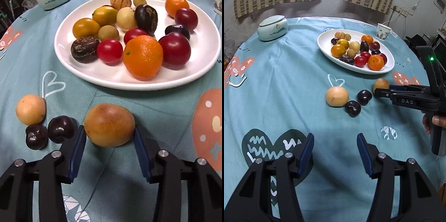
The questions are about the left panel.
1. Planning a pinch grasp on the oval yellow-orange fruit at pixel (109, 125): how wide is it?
4.3 centimetres
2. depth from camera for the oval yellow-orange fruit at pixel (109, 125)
10.0 centimetres
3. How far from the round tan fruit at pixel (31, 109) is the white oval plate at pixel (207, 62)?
21.0 centimetres
